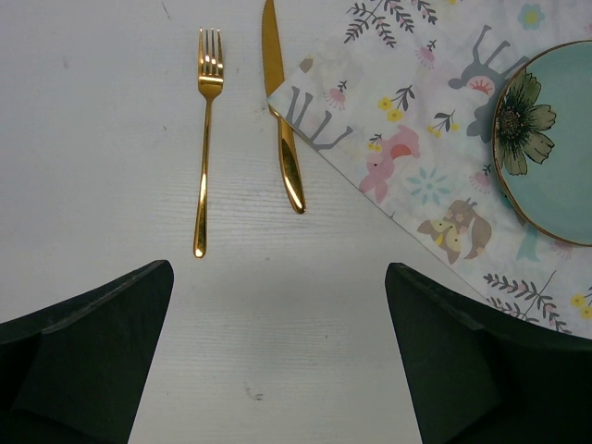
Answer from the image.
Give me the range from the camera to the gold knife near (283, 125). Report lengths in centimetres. 34.6 centimetres
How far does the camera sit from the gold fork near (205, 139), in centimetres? 34.3 centimetres
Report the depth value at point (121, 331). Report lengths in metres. 0.106 metres
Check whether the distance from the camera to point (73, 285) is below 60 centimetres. yes
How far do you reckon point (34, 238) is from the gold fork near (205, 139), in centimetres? 18.5 centimetres
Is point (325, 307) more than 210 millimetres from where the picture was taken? yes
